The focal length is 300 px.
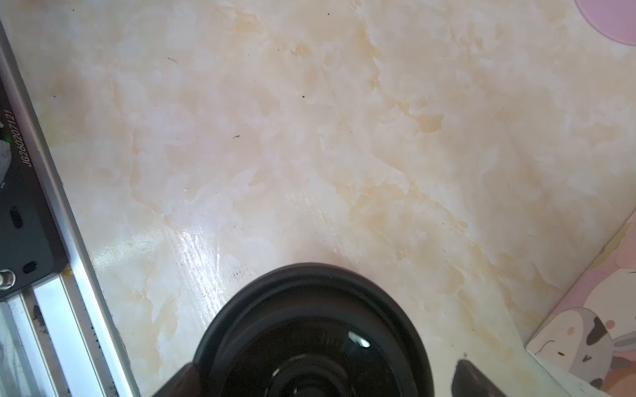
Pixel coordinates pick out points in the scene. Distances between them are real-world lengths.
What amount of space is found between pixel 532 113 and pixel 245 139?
225 millimetres

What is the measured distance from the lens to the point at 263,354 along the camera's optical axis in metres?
0.09

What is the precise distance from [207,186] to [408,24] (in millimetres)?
198

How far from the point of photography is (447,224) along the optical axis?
0.725 feet

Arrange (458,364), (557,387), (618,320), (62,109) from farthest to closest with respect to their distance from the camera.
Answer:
(62,109)
(557,387)
(618,320)
(458,364)

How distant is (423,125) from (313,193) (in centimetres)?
9.8

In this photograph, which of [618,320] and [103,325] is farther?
[103,325]

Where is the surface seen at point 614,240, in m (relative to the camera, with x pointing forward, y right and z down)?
(0.213, 0.221, 0.029)

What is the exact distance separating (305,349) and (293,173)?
148 millimetres

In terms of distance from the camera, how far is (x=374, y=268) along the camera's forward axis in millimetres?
218

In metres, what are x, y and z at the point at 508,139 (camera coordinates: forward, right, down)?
(0.228, 0.148, -0.043)

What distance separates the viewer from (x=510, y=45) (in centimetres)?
23.7

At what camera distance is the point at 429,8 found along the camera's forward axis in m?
0.24

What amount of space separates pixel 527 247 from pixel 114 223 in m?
0.31

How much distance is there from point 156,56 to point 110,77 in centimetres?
3.9

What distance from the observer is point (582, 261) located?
0.22 m

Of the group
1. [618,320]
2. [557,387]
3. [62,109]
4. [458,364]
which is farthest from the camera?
[62,109]

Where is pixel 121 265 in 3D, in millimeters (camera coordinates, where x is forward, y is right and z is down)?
(220, -143, 46)

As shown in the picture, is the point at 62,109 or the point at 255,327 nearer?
the point at 255,327

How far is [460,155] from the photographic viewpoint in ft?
0.74

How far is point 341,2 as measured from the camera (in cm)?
24.2

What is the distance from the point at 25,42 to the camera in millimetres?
240

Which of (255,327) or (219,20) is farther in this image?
(219,20)
